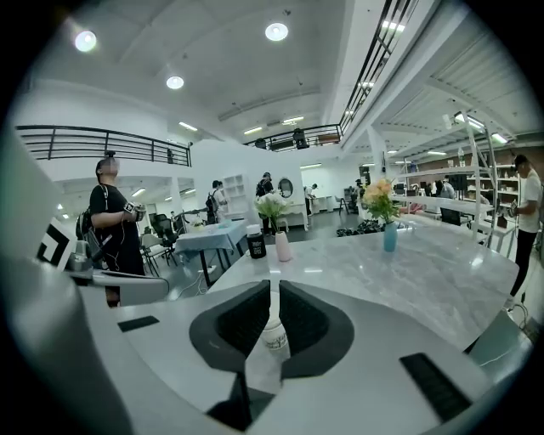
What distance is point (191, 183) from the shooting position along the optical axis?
13.825ft

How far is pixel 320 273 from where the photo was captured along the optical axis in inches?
16.32

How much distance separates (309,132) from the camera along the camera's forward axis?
4585mm

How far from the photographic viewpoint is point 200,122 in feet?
13.403

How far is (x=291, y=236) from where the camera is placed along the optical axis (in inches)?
122.18

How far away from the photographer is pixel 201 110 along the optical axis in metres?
3.992

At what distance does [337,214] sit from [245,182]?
3563 millimetres

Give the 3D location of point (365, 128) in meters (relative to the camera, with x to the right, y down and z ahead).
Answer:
(2.111, -2.159, 2.286)

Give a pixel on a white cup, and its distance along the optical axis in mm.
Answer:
[274, 333], 160 mm

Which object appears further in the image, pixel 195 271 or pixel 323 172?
pixel 323 172

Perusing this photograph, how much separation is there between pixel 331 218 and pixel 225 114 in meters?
6.442

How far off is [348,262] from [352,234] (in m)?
2.109

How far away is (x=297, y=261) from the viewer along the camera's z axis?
524 millimetres

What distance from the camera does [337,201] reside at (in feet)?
16.031

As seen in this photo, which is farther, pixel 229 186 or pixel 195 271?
pixel 229 186

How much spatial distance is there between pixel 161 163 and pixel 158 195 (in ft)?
5.021

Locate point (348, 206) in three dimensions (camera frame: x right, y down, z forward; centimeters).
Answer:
(288.5, -55.4, 471.4)

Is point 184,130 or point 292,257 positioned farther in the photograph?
point 184,130
